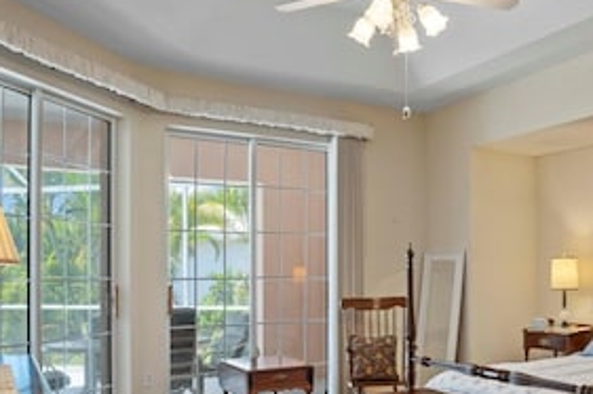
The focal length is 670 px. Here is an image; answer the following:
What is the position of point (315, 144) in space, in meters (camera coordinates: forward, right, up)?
(6.27, 0.21, 0.46)

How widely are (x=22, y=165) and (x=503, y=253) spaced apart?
3.91m

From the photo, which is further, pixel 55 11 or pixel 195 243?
pixel 195 243

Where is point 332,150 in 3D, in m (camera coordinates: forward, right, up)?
(6.24, 0.36, 0.41)

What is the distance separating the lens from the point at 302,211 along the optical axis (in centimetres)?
623

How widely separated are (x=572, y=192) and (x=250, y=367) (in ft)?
10.6

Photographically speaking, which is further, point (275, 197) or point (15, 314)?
point (275, 197)

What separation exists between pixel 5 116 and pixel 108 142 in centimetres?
93

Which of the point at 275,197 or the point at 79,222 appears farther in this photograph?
the point at 275,197

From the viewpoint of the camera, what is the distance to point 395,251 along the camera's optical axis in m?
6.37

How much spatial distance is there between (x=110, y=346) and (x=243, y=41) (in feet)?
8.19

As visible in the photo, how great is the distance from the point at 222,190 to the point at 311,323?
1.42 metres

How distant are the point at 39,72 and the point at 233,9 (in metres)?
1.34

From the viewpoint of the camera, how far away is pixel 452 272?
19.9ft

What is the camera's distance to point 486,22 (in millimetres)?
4920

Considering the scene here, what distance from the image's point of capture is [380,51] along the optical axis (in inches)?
229

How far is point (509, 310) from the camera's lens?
19.6 feet

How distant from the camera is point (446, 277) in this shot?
6.15m

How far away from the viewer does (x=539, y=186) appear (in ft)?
20.4

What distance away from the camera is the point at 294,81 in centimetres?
578

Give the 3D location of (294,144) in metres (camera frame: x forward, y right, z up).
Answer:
(6.23, 0.02, 0.45)
